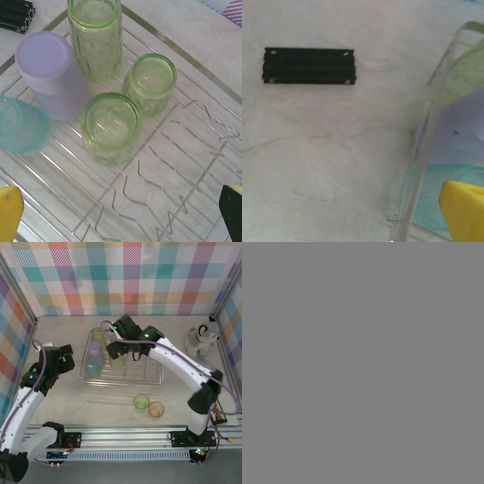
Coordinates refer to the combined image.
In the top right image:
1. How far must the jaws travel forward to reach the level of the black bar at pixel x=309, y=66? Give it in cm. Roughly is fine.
27 centimetres forward.
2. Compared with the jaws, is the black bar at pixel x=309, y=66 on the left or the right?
The black bar at pixel x=309, y=66? left.
